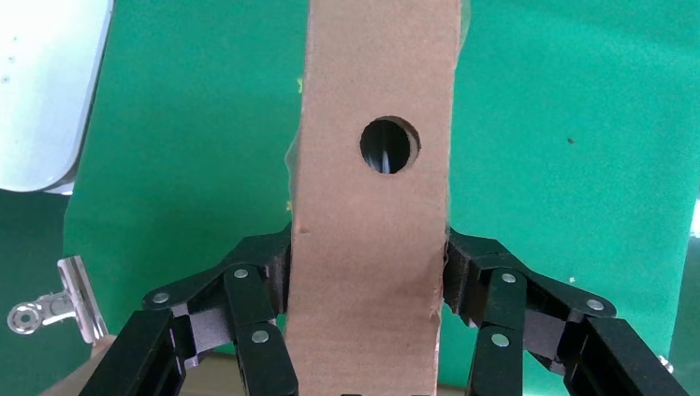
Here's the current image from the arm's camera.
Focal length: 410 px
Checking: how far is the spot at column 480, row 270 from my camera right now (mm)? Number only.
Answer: 118
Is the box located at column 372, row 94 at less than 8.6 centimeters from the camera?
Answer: no
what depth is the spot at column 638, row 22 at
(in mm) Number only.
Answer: 433
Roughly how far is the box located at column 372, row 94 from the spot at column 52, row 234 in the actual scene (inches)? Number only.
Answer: 16.9
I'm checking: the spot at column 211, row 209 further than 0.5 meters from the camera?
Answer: no
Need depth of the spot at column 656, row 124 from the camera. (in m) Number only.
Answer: 0.430
